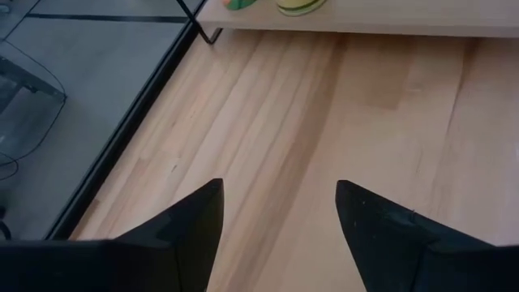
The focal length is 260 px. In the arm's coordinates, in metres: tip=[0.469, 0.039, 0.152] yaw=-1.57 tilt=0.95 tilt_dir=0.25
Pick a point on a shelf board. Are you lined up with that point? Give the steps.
Shelf board: at (439, 17)
Going straight down, the gripper lands at: (331, 257)
Gap right in the image ≈ 0.136 m
Gap up in the image ≈ 0.195 m
Image right, in the arm's axes = (cos(yaw), sin(yaw)) = (cos(-1.57), sin(-1.57)) = (0.001, -1.000)
Image up, in the arm's axes = (-sin(yaw), cos(yaw)) = (1.000, 0.001)
Move = gap right × image right + gap up × image up = 0.136 × (0.001, -1.000) + 0.195 × (1.000, 0.001) = (0.195, -0.136) m
Goal = tip + move = (0.469, 0.039) + (0.195, -0.136) = (0.664, -0.097) m
Distance to move = √(0.195² + (-0.136)²) = 0.238 m
Lined up (within 0.02 m)? 0.238 ≥ 0.02, so no
